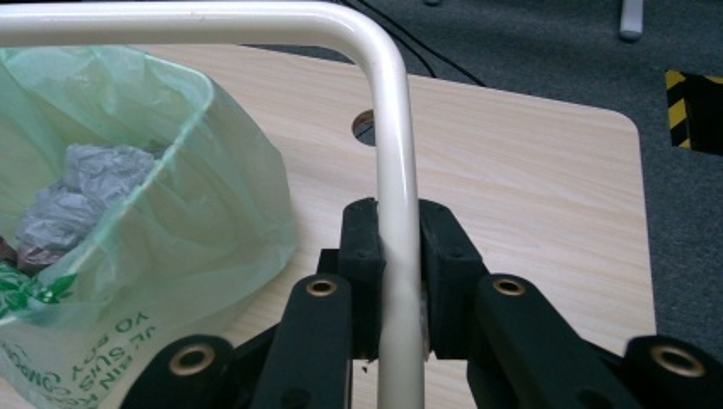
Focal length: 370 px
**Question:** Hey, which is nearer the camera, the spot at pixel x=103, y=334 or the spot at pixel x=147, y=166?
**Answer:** the spot at pixel x=103, y=334

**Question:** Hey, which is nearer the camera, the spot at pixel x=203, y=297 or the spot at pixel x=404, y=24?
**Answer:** the spot at pixel x=203, y=297

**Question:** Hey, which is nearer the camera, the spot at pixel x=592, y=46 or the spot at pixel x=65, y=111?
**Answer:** the spot at pixel x=65, y=111

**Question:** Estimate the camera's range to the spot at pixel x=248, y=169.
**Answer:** 0.240 metres

